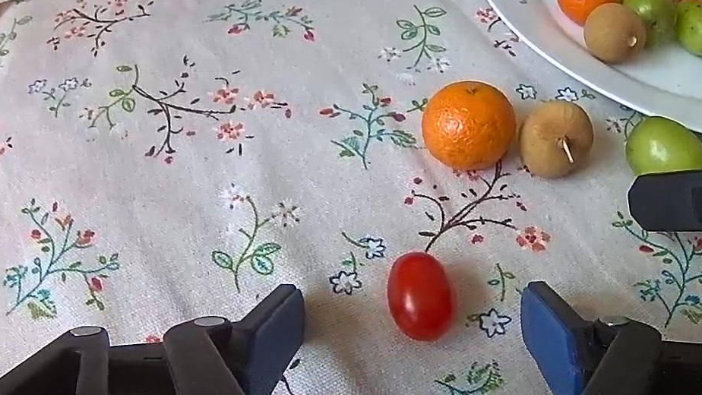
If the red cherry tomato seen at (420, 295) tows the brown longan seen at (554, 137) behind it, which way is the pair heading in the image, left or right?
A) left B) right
A
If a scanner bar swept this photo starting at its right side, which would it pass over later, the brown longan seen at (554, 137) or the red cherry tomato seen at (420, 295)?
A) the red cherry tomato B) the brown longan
A
